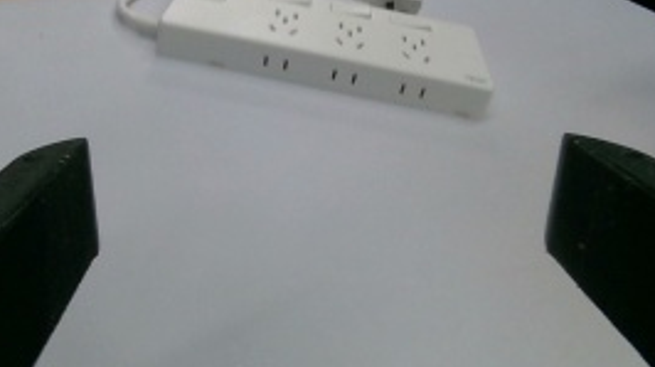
- How far is the power strip from me, looking through this camera? Report lengths in inches. Tell me briefly.
- Relative to the camera, the power strip sits at a depth of 13.5 in.
- Give me a length estimate for the power strip. Report lengths in inches. Tell me briefly.
- The longest visible dimension of the power strip is 8.3 in.
